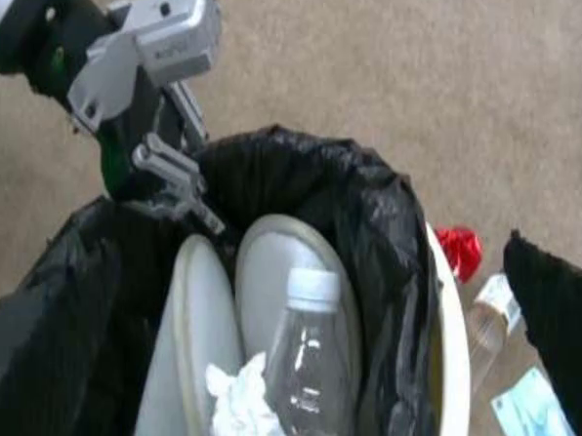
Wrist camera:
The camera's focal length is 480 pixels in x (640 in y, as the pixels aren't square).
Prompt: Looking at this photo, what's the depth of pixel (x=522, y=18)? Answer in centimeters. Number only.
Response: 86.1

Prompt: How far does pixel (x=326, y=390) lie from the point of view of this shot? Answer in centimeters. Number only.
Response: 25.1

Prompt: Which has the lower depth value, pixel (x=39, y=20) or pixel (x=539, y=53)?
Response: pixel (x=39, y=20)

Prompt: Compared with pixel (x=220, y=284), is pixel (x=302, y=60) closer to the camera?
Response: no

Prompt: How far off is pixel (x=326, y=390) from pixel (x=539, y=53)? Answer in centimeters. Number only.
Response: 76.9

